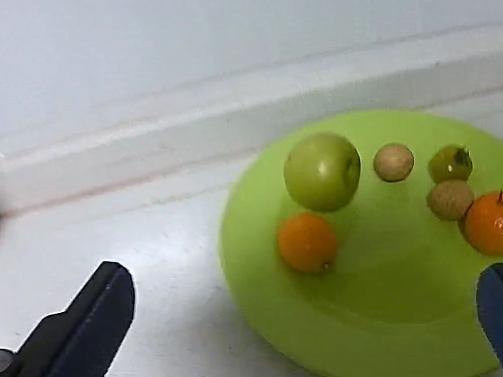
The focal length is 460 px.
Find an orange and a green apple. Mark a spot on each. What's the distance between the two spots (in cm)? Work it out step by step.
Orange: pixel (304, 235), depth ≈ 25.8 cm
Green apple: pixel (320, 170), depth ≈ 28.3 cm
Difference across the image ≈ 3.7 cm
Depth difference = 28.3 - 25.8 = 2.5 cm
Distance = √(difference across the image² + depth difference²) = √(3.7² + 2.5²) = 4.5 cm
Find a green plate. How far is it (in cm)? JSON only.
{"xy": [387, 320], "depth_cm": 24.0}
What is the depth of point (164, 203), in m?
0.329
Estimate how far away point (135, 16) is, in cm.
29.1
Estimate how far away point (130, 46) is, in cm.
30.2
